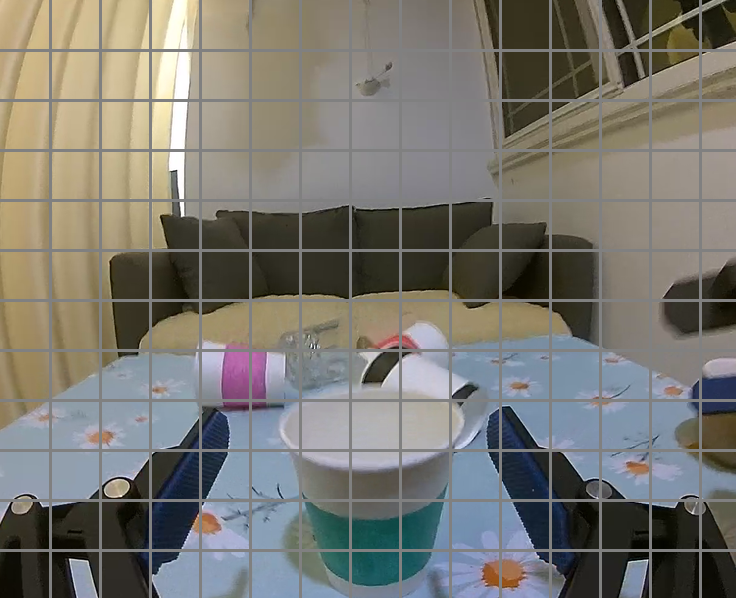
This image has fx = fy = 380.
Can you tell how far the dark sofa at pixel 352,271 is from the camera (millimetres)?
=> Roughly 1385 mm.
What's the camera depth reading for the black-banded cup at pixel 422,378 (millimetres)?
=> Roughly 290 mm.
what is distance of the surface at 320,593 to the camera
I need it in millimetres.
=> Roughly 139 mm.
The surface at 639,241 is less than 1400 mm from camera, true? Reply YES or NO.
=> YES.
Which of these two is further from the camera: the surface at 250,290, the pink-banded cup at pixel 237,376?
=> The surface at 250,290.
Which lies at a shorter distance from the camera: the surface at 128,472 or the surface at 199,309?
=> The surface at 128,472.
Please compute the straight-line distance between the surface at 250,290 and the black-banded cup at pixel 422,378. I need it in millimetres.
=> Roughly 998 mm.
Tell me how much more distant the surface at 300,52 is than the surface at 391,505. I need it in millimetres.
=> Roughly 1293 mm.
